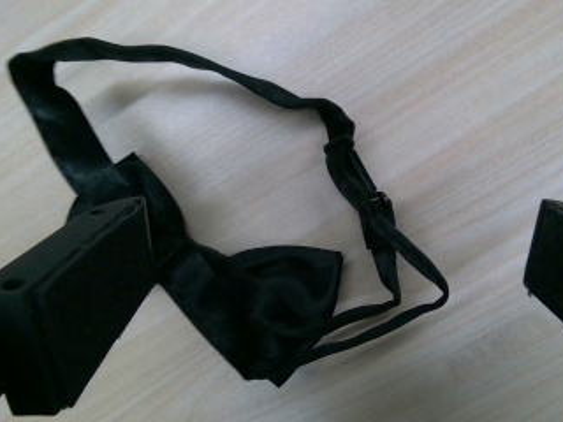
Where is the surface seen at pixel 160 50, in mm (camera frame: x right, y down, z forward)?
(-42, -57, 139)

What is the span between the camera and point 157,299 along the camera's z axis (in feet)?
0.49

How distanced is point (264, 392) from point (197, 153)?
0.303ft

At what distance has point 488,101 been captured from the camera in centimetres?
12.9

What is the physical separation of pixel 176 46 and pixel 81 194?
0.242 feet

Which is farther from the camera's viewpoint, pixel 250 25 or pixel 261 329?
pixel 250 25

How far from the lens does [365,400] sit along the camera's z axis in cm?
13.5

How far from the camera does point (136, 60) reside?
0.464 ft

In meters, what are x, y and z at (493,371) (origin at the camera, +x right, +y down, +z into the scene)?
(0.075, 0.057, 0.128)

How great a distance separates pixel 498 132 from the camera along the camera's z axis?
129 mm

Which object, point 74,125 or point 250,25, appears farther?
point 250,25

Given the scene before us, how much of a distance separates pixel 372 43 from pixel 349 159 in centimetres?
4.4

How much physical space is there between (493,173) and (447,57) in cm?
4.5

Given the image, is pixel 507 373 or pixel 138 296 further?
pixel 507 373

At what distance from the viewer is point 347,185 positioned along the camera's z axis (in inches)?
5.28

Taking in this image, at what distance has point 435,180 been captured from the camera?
0.13m

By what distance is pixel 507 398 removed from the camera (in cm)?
12.7
